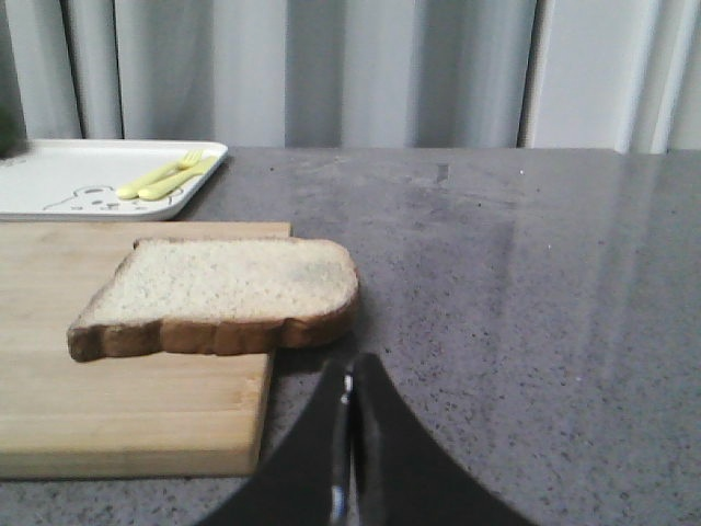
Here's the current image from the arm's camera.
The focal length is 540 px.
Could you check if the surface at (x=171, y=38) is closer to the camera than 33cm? no
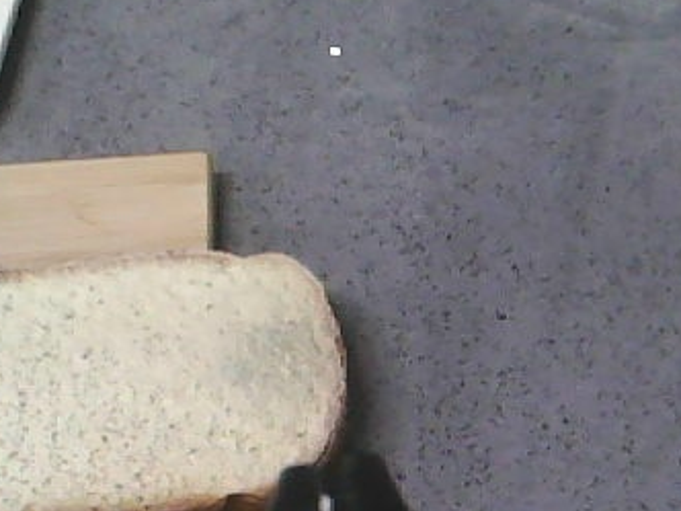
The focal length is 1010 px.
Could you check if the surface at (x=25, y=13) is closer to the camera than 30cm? no
